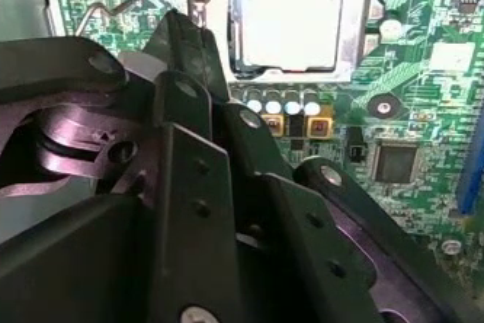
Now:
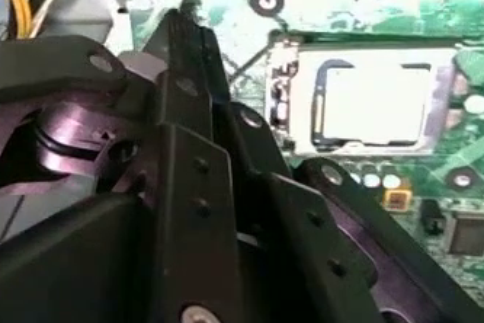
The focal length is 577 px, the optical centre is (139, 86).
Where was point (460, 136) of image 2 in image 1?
[379, 62]
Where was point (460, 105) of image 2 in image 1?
[375, 30]
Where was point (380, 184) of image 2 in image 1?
[301, 110]
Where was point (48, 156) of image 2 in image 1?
moved
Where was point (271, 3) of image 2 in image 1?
out of view
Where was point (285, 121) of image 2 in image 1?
hidden
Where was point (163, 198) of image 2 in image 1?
on the gripper
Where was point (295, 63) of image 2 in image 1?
out of view
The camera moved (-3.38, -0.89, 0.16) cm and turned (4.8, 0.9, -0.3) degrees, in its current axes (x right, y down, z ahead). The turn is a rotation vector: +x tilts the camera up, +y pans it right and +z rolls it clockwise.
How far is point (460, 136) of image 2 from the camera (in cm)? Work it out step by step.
Match in image 1: (379, 62)
Lens distortion: small
With the camera's turn undone = (379, 62) rotated by (-4.8, -0.9, 0.3) degrees = (368, 112)
Shift in x = 368 − 460 = -92 px
Pixels from centre = 368 − 139 = 229 px
Depth = (focal length × move right − pixels from centre × move ahead) / shift = (577 × (-3.38) − 229 × 0.16) / (-92) = (-1950.26 − 36.64) / (-92) = -1986.9 / (-92) = 21.6 cm
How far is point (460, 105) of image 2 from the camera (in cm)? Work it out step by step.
Match in image 1: (375, 30)
Lens distortion: small
With the camera's turn undone = (375, 30) rotated by (-4.8, -0.9, 0.3) degrees = (364, 80)
Shift in x = 364 − 460 = -96 px
Pixels from centre = 364 − 139 = 225 px
Depth = (focal length × move right − pixels from centre × move ahead) / shift = (577 × (-3.38) − 225 × 0.16) / (-96) = (-1950.26 − 36) / (-96) = -1986.26 / (-96) = 20.7 cm
